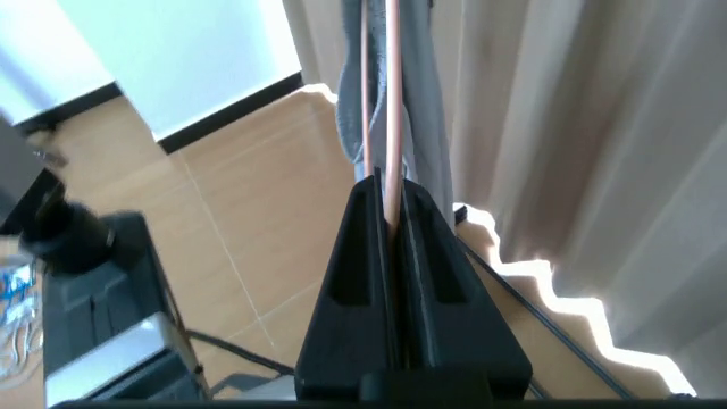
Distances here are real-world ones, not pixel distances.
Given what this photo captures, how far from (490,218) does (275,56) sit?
140.1 cm

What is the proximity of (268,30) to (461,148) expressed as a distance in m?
1.232

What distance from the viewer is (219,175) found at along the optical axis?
166.6cm

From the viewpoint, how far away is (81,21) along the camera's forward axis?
1.387 m

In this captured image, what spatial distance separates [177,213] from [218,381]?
2.551ft

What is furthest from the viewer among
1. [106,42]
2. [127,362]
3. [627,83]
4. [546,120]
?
[106,42]

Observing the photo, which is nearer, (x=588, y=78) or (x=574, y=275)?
(x=588, y=78)

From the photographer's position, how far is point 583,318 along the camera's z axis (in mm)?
978

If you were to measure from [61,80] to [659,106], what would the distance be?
284.7 centimetres

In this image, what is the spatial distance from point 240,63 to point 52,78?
1.266 metres

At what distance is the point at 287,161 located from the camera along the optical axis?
1.628 meters

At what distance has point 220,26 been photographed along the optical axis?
1.677 m

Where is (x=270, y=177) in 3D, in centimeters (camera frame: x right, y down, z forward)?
(-39.6, -12.3, 159.0)

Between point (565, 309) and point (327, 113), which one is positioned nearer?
point (565, 309)

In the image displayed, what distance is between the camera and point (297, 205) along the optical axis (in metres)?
1.464

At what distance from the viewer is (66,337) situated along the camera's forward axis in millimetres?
441

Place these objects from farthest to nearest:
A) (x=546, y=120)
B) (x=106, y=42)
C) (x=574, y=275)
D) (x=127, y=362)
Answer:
(x=106, y=42) → (x=574, y=275) → (x=546, y=120) → (x=127, y=362)

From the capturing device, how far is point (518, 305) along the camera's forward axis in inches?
40.83

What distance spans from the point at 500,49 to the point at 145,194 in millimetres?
1620

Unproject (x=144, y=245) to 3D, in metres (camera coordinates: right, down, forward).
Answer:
(-0.308, 0.056, 0.516)

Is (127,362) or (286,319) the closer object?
(127,362)

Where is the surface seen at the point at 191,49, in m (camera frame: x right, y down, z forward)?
(-0.788, -0.721, 1.677)

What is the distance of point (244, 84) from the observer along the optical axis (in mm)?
1916
